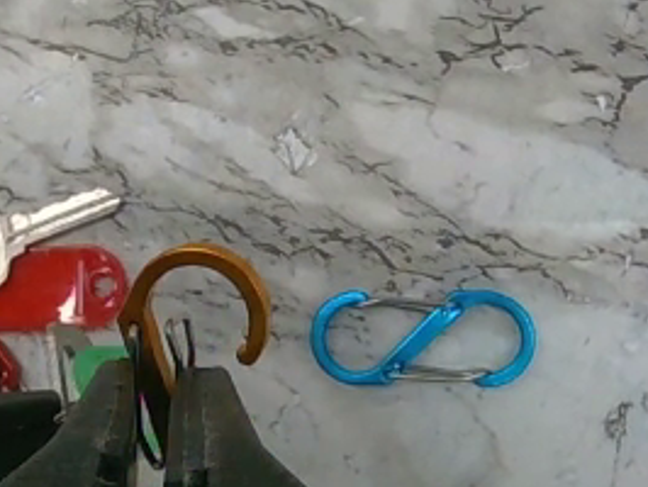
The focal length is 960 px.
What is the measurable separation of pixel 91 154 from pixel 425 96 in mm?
86

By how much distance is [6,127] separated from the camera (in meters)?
0.251

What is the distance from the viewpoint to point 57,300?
9.56 inches

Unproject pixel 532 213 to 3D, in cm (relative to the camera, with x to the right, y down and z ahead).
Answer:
(4.8, -0.7, 23.3)

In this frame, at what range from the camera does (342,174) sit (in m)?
0.239

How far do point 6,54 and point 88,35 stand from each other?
0.079ft

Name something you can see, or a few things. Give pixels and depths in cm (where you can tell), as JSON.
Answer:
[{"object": "green key tag", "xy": [86, 371]}, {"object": "blue S-clip", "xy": [422, 339], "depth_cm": 22.9}, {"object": "orange S-clip", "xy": [208, 286]}, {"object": "red-tagged key", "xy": [35, 276], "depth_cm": 24.4}]

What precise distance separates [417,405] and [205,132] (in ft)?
0.281

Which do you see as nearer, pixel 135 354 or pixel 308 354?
pixel 135 354

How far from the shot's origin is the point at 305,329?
0.782 feet

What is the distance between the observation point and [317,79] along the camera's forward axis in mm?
241

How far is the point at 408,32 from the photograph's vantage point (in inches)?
9.41

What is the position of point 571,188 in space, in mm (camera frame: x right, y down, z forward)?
(57, -13, 232)

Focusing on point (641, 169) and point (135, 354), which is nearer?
point (135, 354)

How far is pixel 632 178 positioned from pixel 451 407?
0.221 feet

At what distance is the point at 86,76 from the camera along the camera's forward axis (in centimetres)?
24.9

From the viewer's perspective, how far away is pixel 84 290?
0.795 feet
